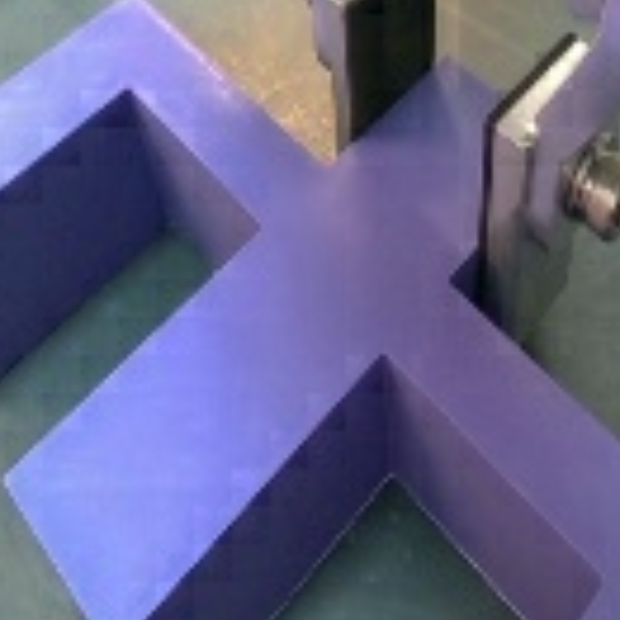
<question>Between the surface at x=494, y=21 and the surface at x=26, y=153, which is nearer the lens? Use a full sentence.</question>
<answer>Weighing the surface at x=26, y=153 against the surface at x=494, y=21 for camera distance, the nearer is the surface at x=26, y=153.</answer>
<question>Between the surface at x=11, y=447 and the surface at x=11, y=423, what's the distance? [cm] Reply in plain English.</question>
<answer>Straight-line distance, the surface at x=11, y=447 to the surface at x=11, y=423: 0.4 cm.</answer>
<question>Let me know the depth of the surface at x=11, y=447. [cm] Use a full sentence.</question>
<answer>Along the camera's viewing axis, the surface at x=11, y=447 is 15.7 cm out.</answer>
